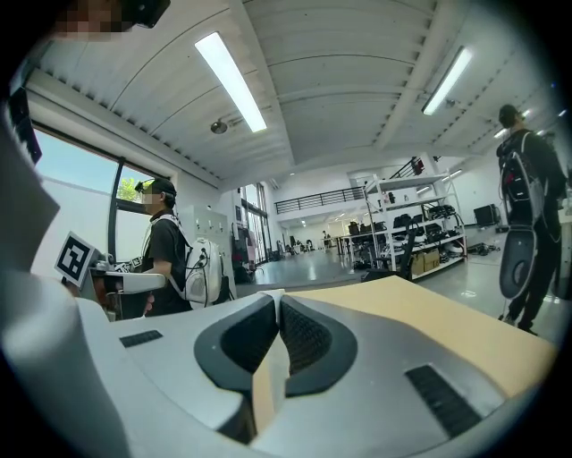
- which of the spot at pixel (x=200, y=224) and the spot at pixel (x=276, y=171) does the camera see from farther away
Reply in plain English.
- It would be the spot at pixel (x=276, y=171).
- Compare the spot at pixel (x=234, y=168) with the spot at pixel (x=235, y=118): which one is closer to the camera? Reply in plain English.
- The spot at pixel (x=235, y=118).
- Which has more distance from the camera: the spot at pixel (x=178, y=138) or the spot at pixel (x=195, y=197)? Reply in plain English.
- I'd go with the spot at pixel (x=195, y=197).
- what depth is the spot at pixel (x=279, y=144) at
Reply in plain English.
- Maybe 7.0 feet.
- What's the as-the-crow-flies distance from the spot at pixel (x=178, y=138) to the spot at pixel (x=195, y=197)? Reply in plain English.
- Looks like 3.6 feet.
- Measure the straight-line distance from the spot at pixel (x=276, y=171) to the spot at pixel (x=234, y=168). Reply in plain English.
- About 3.0 feet, straight-line.
